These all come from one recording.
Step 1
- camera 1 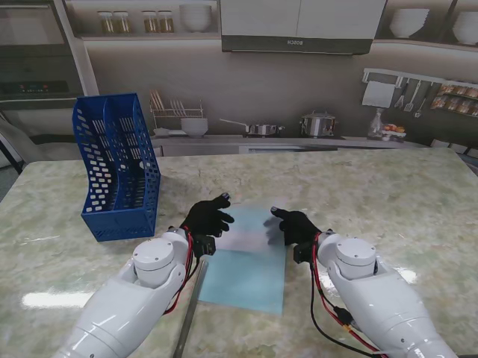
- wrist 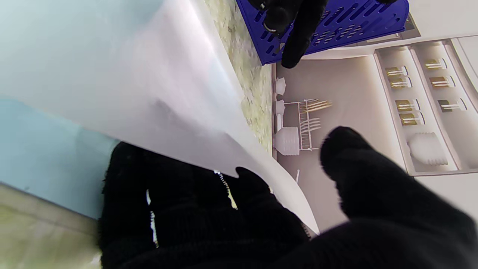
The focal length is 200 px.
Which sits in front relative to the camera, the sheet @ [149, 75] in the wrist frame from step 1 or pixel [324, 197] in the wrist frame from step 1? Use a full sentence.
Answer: Looking at the sheet @ [149, 75] in the wrist frame from step 1 and pixel [324, 197] in the wrist frame from step 1, the camera sits closer to the sheet @ [149, 75] in the wrist frame from step 1.
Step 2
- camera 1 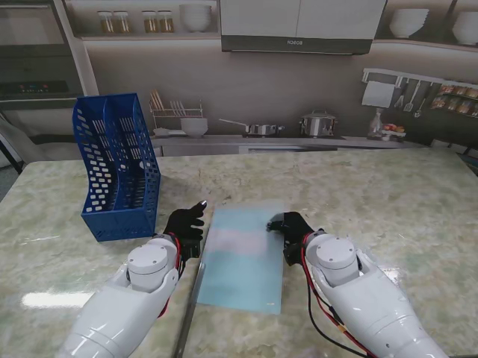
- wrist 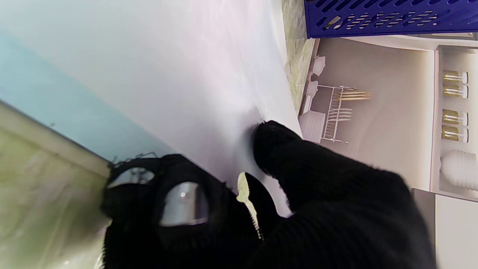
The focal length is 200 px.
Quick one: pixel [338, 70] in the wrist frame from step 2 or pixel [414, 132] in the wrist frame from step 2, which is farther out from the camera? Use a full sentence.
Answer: Ranking pixel [414, 132] in the wrist frame from step 2 and pixel [338, 70] in the wrist frame from step 2 by depth, the farther comes out as pixel [338, 70] in the wrist frame from step 2.
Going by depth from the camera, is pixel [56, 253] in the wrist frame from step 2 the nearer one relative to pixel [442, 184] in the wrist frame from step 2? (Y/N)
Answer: Y
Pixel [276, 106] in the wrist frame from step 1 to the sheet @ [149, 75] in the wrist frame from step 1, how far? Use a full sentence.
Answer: Taking depth into account, pixel [276, 106] in the wrist frame from step 1 and the sheet @ [149, 75] in the wrist frame from step 1 are 65.1 centimetres apart.
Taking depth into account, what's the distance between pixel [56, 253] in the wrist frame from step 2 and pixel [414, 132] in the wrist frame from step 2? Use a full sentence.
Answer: The estimated distance from pixel [414, 132] in the wrist frame from step 2 to pixel [56, 253] in the wrist frame from step 2 is 72.7 centimetres.
